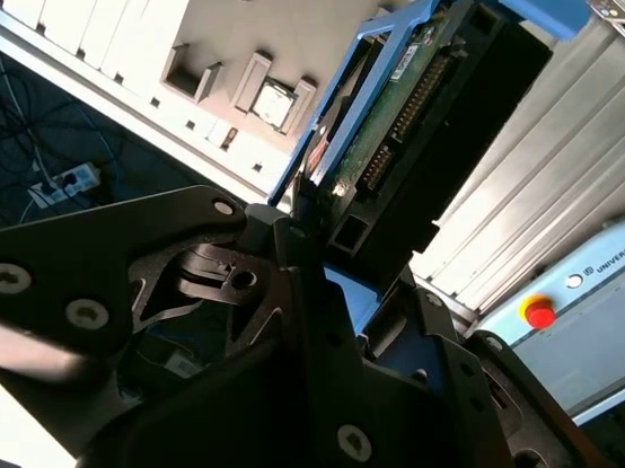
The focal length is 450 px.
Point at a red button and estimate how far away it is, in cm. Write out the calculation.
Position in the image: (539, 314)
Edge pixels: (527, 320), (553, 310)
Span in pixels = √((553 − 527)² + (320 − 310)²) = 28 px
Physical span ≈ 2.9 cm
Depth = focal length × physical span / span in pixels = 450 × 2.9 / 28 = 46.6 cm
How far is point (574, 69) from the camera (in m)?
0.408
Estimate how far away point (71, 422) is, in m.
0.064
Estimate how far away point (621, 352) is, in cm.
53.0
